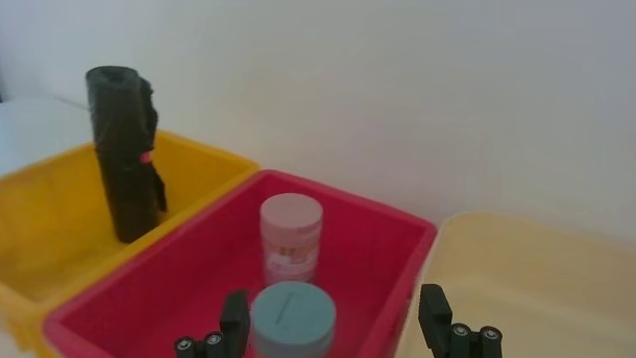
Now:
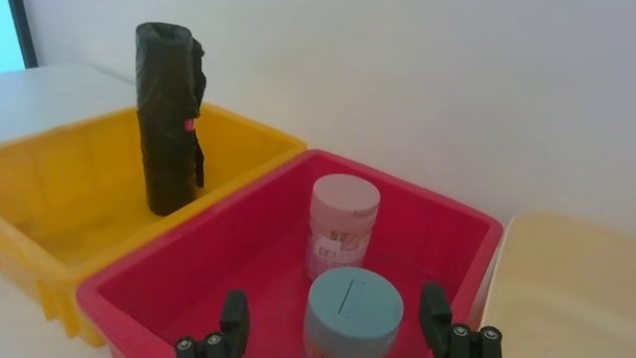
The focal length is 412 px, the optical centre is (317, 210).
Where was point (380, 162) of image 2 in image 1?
[333, 174]
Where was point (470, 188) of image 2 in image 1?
[416, 193]
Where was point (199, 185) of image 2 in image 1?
[162, 210]
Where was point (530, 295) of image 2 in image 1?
[471, 289]
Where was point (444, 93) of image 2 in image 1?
[383, 108]
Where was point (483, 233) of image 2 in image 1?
[419, 236]
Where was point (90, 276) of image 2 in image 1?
[55, 309]
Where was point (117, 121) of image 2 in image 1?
[77, 157]
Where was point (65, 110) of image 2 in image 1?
[29, 145]
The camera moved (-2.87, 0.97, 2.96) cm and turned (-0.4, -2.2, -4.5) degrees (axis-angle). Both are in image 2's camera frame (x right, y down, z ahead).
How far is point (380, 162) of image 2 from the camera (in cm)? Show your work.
Match in image 1: (333, 174)
Lens distortion: small
With the camera's turn undone = (333, 174) rotated by (0.4, 2.2, 4.5) degrees = (352, 173)
Disparity in x = 352 - 380 = -28 px
Pixels from centre = 352 - 317 = 35 px
Depth = (focal length * move right - pixels from centre * move ahead) / disparity = (412 * (-2.87) - 35 * 2.96) / (-28) = (-1182.44 - 103.6) / (-28) = -1286.04 / (-28) = 45.9 cm
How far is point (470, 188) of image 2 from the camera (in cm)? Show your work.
Match in image 1: (416, 193)
Lens distortion: small
With the camera's turn undone = (416, 193) rotated by (0.4, 2.2, 4.5) degrees = (434, 198)
Disparity in x = 434 - 470 = -36 px
Pixels from centre = 434 - 317 = 117 px
Depth = (focal length * move right - pixels from centre * move ahead) / disparity = (412 * (-2.87) - 117 * 2.96) / (-36) = (-1182.44 - 346.32) / (-36) = -1528.76 / (-36) = 42.5 cm
